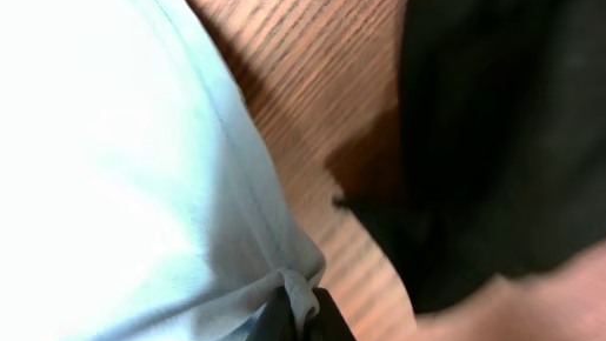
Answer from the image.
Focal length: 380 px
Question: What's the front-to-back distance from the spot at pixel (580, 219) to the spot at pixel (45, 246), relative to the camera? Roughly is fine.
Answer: 0.05m

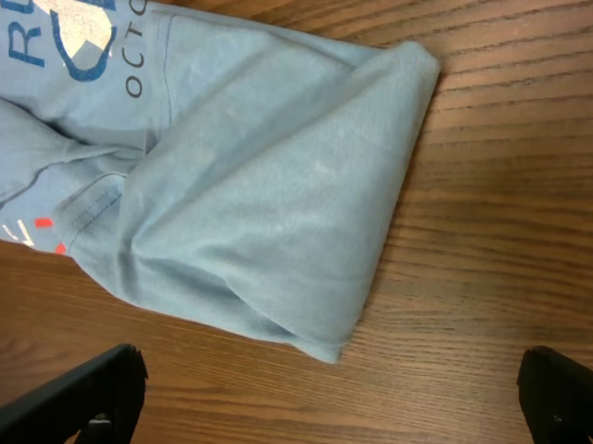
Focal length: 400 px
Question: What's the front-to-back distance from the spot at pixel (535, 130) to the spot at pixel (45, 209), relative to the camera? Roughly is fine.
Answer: 0.15m

